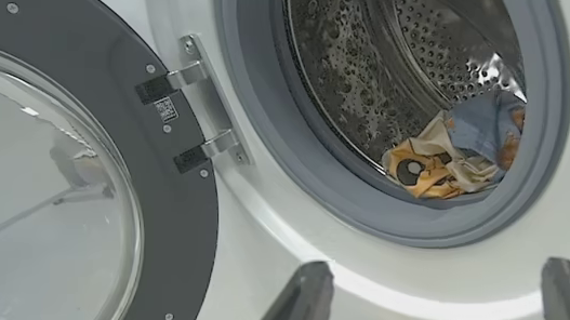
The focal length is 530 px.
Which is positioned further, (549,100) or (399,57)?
(399,57)

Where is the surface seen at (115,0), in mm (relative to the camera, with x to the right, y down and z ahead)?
(-162, -157, 604)

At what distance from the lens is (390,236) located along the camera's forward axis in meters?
0.54

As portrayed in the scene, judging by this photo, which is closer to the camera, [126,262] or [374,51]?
[126,262]

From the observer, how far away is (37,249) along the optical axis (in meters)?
0.53

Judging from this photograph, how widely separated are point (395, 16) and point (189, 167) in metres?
0.40

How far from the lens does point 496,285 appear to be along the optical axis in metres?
0.47

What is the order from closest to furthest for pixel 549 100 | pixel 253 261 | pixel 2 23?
pixel 549 100 < pixel 2 23 < pixel 253 261

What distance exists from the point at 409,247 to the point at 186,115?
0.26 m

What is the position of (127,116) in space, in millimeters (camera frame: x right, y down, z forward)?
(-141, -39, 554)

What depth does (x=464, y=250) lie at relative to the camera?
483 millimetres

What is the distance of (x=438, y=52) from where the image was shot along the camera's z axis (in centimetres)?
79.3

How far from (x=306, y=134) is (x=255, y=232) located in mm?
149

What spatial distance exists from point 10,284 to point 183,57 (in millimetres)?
259

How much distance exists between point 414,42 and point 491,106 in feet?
1.05

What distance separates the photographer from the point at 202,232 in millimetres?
604

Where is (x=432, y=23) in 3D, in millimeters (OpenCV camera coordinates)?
(212, -204, 777)

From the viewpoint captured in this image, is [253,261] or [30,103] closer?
[30,103]

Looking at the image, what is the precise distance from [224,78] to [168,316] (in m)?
0.25

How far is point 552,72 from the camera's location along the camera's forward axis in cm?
33.9

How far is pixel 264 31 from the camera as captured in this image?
56.2cm

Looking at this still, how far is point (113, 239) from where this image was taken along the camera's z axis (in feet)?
1.83

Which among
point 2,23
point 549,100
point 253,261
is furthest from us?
point 253,261
